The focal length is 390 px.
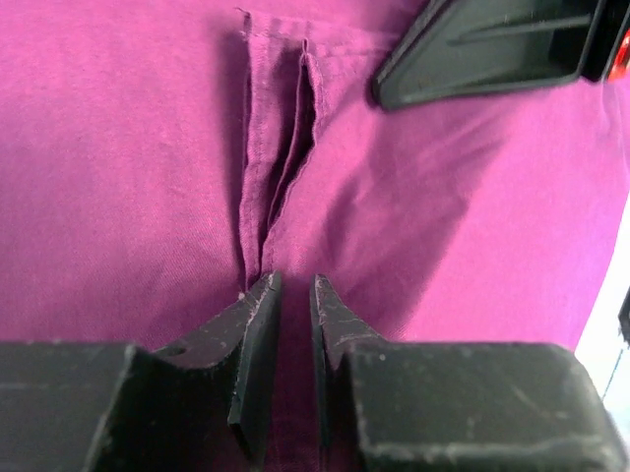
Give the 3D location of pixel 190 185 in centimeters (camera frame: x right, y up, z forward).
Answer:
(-4.0, 1.8, 13.1)

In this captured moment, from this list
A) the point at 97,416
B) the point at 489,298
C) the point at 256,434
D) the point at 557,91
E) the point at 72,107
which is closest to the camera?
the point at 97,416

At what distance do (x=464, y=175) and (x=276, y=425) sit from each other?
144mm

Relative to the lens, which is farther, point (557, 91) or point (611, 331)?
point (611, 331)

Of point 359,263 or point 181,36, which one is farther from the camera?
point 359,263

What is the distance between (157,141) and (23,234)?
0.048 metres

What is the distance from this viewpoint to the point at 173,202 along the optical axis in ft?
0.422

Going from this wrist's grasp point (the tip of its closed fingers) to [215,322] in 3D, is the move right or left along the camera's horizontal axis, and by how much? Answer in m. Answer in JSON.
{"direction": "left", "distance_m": 0.017}

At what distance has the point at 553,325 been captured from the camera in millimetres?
233

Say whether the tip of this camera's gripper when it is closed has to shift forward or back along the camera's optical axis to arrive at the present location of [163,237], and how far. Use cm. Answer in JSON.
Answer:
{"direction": "back", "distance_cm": 2.2}

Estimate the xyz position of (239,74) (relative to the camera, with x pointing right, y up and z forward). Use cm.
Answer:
(-2.4, 5.9, 13.6)

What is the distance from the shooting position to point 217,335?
8.6 cm

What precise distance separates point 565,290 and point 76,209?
0.262 m

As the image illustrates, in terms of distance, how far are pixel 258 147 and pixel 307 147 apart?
2.1 centimetres

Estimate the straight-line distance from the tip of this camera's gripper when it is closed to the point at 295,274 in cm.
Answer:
0.8

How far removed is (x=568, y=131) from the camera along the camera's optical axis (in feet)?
0.763

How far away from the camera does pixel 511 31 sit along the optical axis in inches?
6.00

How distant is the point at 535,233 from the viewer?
220 mm

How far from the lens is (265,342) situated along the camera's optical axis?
0.103 metres

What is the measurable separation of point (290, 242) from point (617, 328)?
1.450ft

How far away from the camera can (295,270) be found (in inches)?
6.17

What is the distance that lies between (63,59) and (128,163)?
0.033m

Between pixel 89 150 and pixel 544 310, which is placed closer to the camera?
pixel 89 150

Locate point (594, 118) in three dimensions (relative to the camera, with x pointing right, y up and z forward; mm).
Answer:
(184, 78, 245)

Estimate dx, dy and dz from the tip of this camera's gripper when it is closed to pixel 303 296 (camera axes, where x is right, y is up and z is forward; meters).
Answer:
(0.004, -0.007, 0.010)

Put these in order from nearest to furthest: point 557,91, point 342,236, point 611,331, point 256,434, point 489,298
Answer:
1. point 256,434
2. point 342,236
3. point 489,298
4. point 557,91
5. point 611,331

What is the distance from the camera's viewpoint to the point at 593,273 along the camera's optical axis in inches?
9.75
